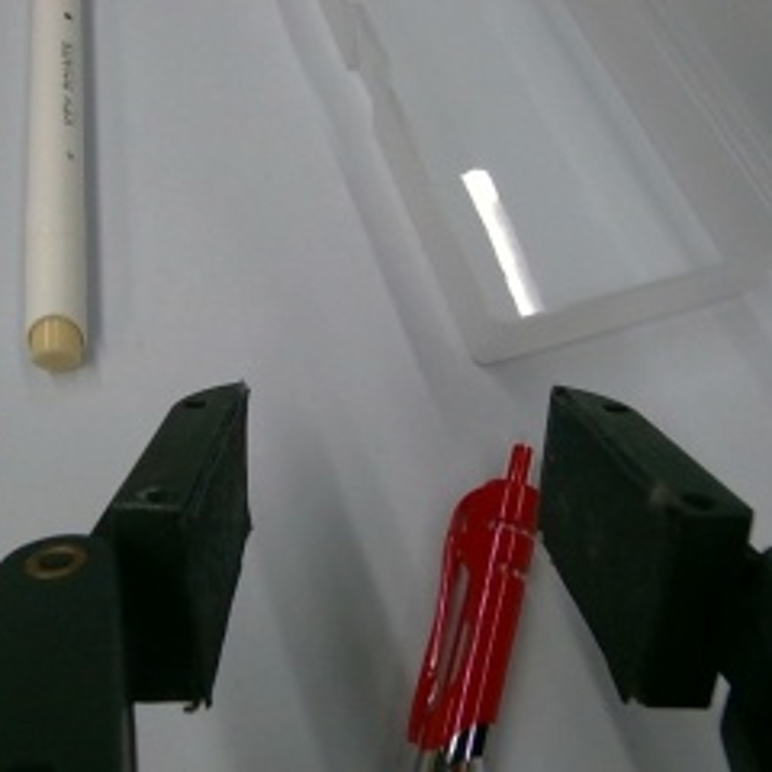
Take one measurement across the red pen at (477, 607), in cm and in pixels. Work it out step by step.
Physical span ≈ 1.4 cm
Edges: (440, 600), (518, 616)
Span in pixels = √((518 - 440)² + (616 - 600)²) = 80 px
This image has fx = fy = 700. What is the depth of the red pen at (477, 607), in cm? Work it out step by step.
Distance = focal length × physical span / span in pixels = 700 × 1.4 / 80 = 12.2 cm
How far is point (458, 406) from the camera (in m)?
0.151
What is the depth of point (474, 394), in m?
0.153
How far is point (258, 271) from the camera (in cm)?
16.5
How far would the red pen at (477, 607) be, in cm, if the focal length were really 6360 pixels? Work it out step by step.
Distance = focal length × physical span / span in pixels = 6360 × 1.4 / 80 = 111.3 cm
